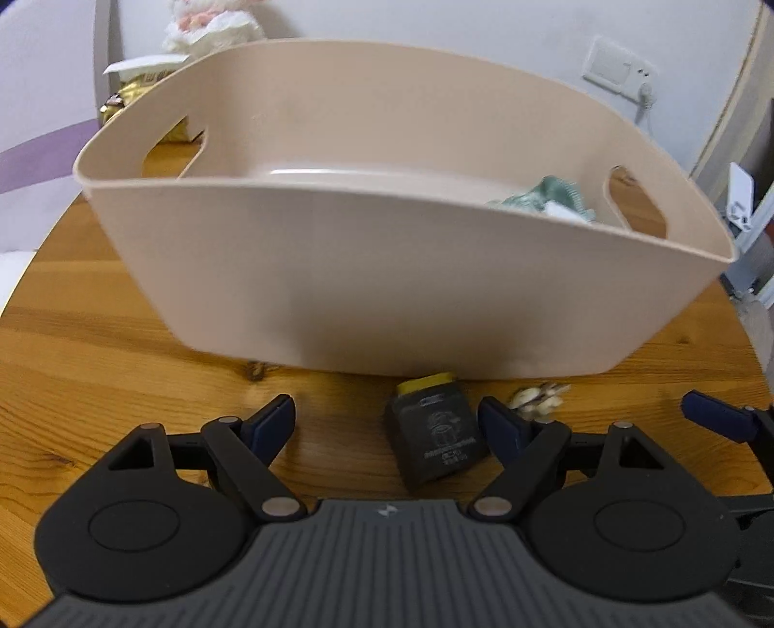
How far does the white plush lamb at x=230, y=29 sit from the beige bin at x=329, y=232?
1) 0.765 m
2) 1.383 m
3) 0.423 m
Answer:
3) 0.423 m
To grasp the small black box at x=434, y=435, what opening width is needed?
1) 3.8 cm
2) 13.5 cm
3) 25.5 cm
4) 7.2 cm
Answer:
1) 3.8 cm
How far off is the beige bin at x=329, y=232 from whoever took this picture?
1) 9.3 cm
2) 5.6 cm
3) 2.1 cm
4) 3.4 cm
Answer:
1) 9.3 cm
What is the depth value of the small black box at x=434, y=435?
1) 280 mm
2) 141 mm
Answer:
2) 141 mm
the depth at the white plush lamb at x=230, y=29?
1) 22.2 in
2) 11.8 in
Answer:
2) 11.8 in
